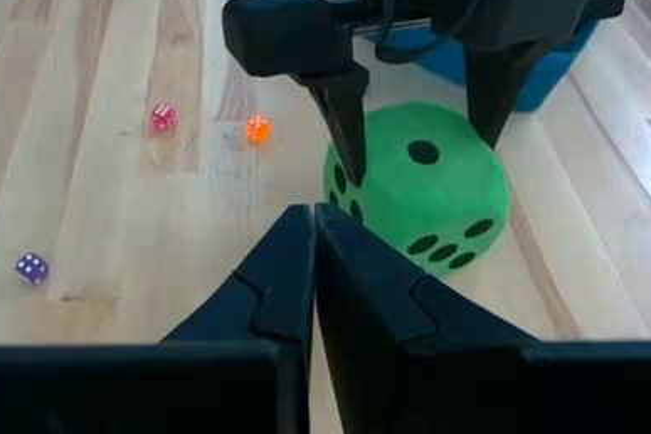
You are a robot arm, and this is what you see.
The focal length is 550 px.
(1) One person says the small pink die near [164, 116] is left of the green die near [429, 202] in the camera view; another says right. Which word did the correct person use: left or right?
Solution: left
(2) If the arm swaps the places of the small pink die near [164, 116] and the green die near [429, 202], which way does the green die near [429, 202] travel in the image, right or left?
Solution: left
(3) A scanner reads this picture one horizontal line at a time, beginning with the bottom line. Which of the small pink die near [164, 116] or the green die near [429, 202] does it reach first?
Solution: the green die
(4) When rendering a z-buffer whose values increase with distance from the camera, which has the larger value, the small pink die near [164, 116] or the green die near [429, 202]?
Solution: the small pink die
